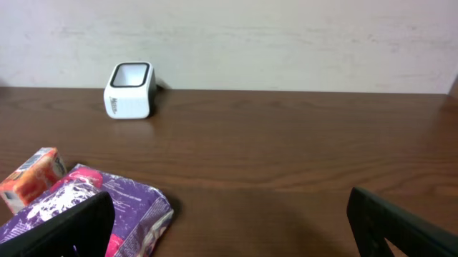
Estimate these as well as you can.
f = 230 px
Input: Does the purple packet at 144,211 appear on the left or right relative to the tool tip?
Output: left
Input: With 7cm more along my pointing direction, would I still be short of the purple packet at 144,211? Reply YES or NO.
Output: YES
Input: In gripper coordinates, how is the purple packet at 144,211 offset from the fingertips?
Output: left 7.9cm, down 9.3cm and forward 9.4cm
